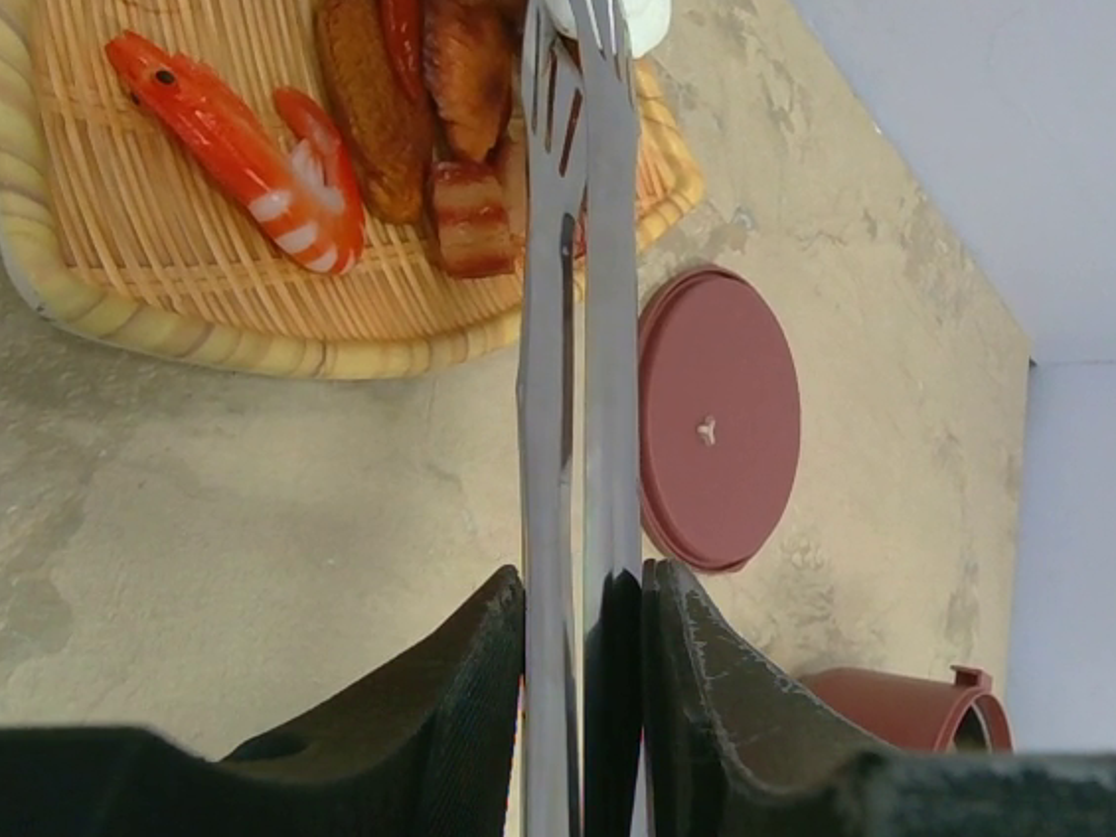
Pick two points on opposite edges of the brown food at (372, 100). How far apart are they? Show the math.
Physical size ≈ 2.1 cm
Opposite edges: (333, 115), (402, 90)
Apparent size = √((402 − 333)² + (115 − 90)²) = 73 px
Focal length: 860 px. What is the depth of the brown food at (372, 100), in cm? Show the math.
Distance from the camera = focal length × physical size ÷ apparent size = 860 × 2.1 ÷ 73 = 24.7 cm
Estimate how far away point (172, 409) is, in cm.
21.7
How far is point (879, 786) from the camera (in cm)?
3.9
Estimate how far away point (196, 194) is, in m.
0.204
